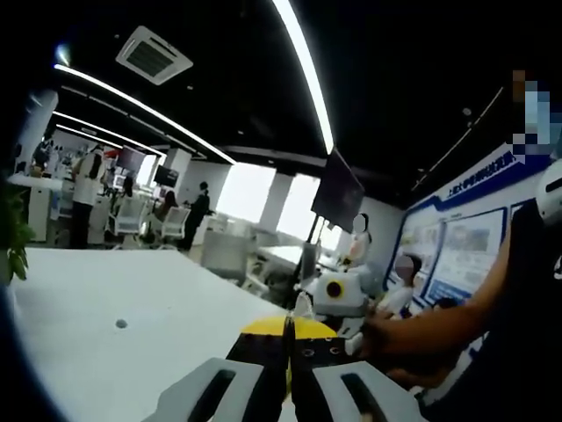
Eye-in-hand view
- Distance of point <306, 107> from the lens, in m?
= 2.42
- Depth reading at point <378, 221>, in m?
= 4.22
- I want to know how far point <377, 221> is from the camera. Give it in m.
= 4.23
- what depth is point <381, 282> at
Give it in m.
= 3.91
